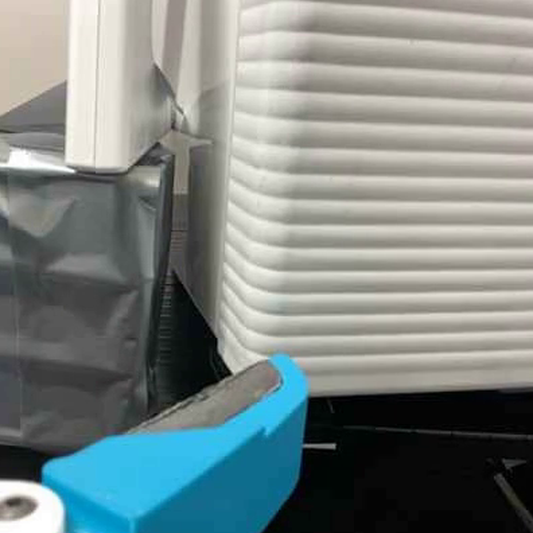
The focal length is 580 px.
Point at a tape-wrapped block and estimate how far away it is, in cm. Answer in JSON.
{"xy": [35, 295], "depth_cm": 20.8}
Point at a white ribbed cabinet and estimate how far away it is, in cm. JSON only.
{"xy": [432, 175], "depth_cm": 18.0}
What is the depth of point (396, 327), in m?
0.195
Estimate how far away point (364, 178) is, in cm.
17.8
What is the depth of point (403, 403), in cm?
27.5
